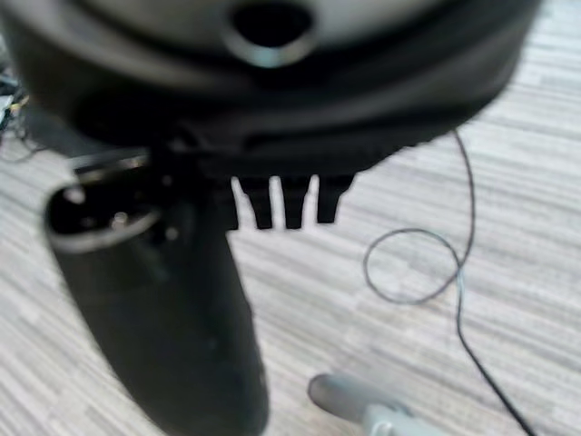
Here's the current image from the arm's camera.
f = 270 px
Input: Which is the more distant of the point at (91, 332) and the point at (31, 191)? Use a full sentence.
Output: Between the point at (91, 332) and the point at (31, 191), the object deeper in the scene is the point at (31, 191).
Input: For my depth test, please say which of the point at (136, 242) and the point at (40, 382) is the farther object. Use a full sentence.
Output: Of the point at (136, 242) and the point at (40, 382), the one sitting further away is the point at (40, 382).
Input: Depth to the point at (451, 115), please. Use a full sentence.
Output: The point at (451, 115) appears at a camera distance of 0.052 m.
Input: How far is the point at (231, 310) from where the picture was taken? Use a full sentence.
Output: Measured from the camera, the point at (231, 310) is 0.079 m away.
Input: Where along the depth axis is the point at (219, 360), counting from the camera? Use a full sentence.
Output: The point at (219, 360) appears at a camera distance of 0.079 m.
